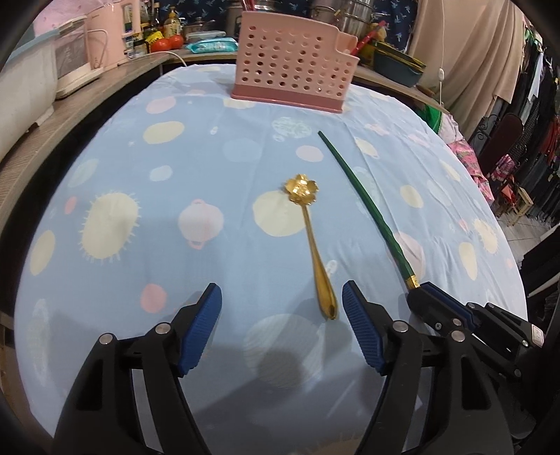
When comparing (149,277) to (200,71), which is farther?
(200,71)

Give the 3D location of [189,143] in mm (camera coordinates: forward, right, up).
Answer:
(204, -97, 89)

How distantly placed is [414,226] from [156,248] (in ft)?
0.747

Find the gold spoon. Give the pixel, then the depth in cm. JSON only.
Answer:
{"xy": [309, 242], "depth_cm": 15.8}

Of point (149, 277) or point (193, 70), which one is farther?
point (193, 70)

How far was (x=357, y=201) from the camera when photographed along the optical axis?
191 millimetres

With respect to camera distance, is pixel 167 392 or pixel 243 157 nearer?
pixel 167 392

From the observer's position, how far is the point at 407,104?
0.688 m

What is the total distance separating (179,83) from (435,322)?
0.496m

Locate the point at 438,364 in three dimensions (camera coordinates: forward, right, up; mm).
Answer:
(58, 67, -58)

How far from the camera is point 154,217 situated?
0.147m

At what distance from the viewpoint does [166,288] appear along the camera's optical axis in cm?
12.0

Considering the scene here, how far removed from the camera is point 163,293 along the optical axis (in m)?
0.117

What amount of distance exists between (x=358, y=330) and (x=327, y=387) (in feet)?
0.157

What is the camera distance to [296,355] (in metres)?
0.110

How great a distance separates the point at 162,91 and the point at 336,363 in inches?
17.35

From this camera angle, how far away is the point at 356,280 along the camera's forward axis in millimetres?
144

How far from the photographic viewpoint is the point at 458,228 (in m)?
0.201
